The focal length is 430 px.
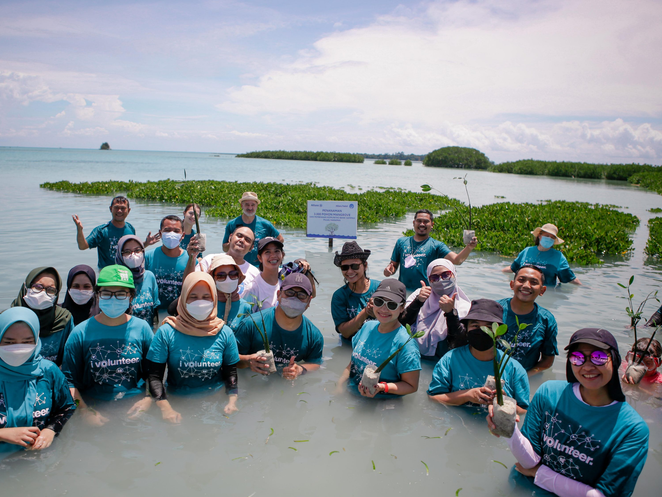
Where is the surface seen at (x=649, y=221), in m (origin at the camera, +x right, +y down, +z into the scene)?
(14.30, -1.23, 19.84)

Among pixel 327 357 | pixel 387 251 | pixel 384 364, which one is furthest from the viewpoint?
pixel 387 251

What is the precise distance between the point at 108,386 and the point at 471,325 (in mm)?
3530

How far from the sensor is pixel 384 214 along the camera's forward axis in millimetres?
20395

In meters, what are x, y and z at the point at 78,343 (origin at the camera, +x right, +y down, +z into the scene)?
(-2.37, 0.89, 3.93)

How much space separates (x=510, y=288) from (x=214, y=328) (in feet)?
25.4

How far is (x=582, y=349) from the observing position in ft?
9.78

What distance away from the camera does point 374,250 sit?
13.4 metres

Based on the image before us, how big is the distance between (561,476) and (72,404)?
4018 millimetres

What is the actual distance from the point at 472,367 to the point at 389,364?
0.80 meters

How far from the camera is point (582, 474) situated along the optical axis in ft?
10.1

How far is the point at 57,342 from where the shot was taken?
4.24 meters

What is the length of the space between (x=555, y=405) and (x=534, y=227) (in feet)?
49.6

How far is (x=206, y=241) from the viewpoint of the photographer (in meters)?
12.6

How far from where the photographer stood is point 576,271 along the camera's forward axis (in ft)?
38.8

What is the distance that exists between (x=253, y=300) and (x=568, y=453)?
3.84 meters

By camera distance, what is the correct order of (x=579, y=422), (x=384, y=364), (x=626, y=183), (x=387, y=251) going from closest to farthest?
(x=579, y=422), (x=384, y=364), (x=387, y=251), (x=626, y=183)

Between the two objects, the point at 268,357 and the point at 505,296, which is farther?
the point at 505,296

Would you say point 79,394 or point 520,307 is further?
point 520,307

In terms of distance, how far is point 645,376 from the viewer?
5.70 meters

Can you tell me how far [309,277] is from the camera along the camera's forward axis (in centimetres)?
595

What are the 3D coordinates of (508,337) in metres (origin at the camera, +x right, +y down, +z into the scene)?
(2.03, 1.01, 4.98)

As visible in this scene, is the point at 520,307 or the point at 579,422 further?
the point at 520,307
